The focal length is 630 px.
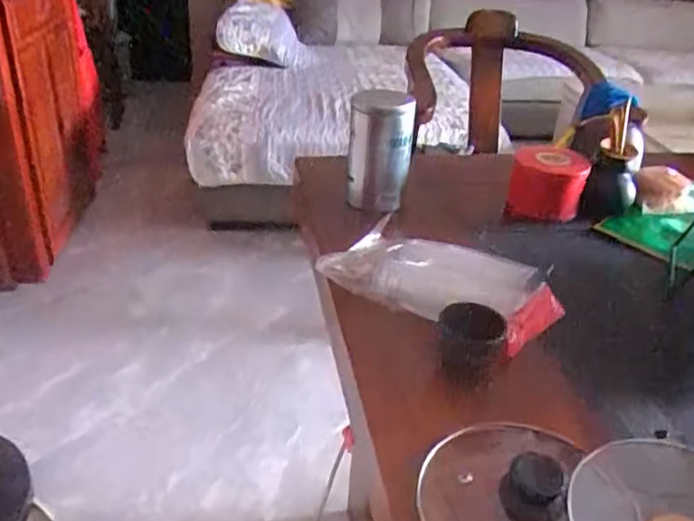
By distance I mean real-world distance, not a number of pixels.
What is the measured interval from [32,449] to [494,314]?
1.211m

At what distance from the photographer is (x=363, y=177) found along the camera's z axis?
86.6 cm

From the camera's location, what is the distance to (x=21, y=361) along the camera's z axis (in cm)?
175.4

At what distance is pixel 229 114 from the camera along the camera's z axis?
2.249 metres

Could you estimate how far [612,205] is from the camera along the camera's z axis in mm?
970

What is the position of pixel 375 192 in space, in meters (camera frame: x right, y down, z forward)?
(0.039, -0.094, 0.868)

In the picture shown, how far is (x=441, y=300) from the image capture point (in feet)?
2.083

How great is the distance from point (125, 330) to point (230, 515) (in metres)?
0.862

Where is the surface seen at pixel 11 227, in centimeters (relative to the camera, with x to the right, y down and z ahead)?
(-101.7, -10.1, 195.5)

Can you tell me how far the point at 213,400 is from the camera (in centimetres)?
159.9

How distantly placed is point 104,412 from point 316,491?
56.7 centimetres

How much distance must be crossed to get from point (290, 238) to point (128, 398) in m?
0.747

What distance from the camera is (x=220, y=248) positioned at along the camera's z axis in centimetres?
222.3

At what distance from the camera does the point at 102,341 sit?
1.880 metres

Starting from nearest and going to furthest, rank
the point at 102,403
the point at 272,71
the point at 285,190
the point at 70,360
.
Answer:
the point at 102,403
the point at 70,360
the point at 285,190
the point at 272,71

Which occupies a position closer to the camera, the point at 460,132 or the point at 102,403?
the point at 102,403

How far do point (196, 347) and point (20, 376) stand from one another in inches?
17.55

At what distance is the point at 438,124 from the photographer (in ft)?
7.953

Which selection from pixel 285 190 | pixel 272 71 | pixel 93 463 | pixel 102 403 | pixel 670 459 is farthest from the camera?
pixel 272 71

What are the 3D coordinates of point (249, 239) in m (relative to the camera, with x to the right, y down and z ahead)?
(-0.336, -0.074, 2.194)

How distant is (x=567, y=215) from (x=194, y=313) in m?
1.396

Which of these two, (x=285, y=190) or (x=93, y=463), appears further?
(x=285, y=190)
